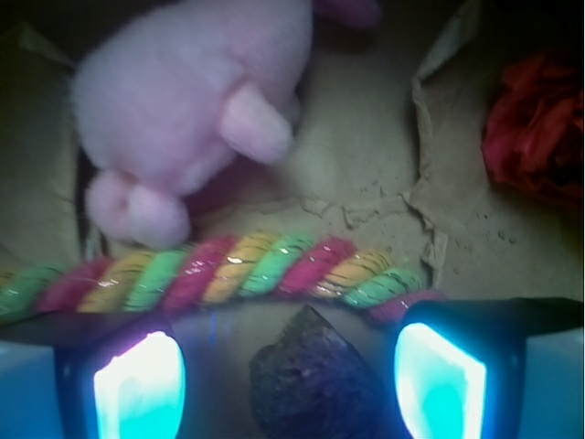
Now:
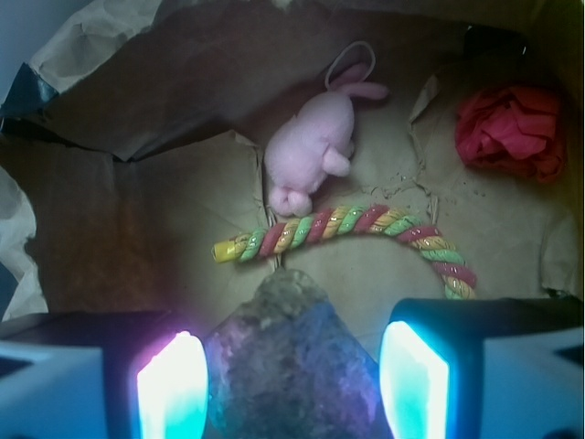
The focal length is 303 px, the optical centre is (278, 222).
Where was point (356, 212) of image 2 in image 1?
[288, 250]
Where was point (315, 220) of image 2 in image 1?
[190, 261]
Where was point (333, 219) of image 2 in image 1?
[232, 262]
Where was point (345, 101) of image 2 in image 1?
out of view
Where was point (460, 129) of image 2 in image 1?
[500, 114]
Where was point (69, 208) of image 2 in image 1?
out of view
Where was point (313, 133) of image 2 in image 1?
[208, 32]
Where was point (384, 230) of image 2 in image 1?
[345, 296]
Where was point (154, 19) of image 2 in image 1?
out of view
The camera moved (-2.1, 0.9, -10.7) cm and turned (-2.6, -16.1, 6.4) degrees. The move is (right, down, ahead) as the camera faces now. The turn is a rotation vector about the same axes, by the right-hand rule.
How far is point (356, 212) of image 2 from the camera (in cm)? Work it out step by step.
In image 1: (288, 250)
Lens distortion: small
With the camera's turn undone = (288, 250) rotated by (2.6, 16.1, -6.4) degrees = (379, 231)
Shift in x = 379 − 356 = 23 px
Pixels from centre = 379 − 278 = 101 px
Depth = (focal length × move right − pixels from centre × move ahead) ÷ shift = (303 × (-2.1) − 101 × (-10.7)) ÷ 23 = (-636.3 − (-1080.7)) ÷ 23 = 444.4 ÷ 23 = 19.3 cm
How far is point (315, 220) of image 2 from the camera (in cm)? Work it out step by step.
In image 1: (190, 261)
Lens distortion: small
With the camera's turn undone = (190, 261) rotated by (2.6, 16.1, -6.4) degrees = (281, 250)
Shift in x = 281 − 315 = -34 px
Pixels from centre = 281 − 278 = 3 px
Depth = (focal length × move right − pixels from centre × move ahead) ÷ shift = (303 × (-2.1) − 3 × (-10.7)) ÷ (-34) = (-636.3 − (-32.1)) ÷ (-34) = -604.2 ÷ (-34) = 17.8 cm
